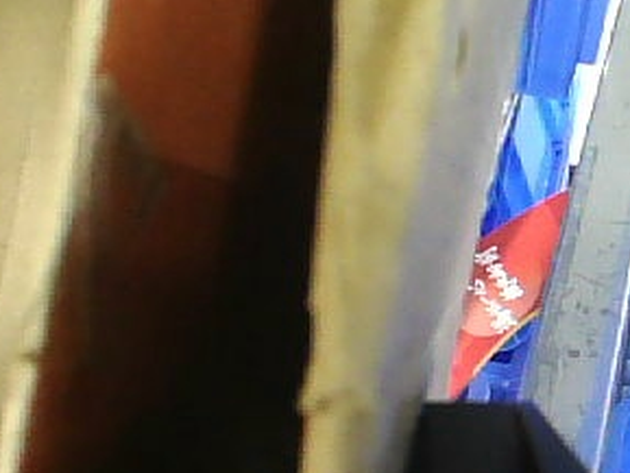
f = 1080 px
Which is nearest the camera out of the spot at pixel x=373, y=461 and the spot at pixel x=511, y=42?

The spot at pixel x=373, y=461

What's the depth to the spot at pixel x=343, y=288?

7.3 cm

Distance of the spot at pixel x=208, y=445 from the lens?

11.3 cm

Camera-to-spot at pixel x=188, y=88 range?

9.6 cm

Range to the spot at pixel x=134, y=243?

9.4 cm

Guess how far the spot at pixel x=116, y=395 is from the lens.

9.7 cm

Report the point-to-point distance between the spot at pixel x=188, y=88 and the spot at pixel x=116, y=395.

2.8 cm

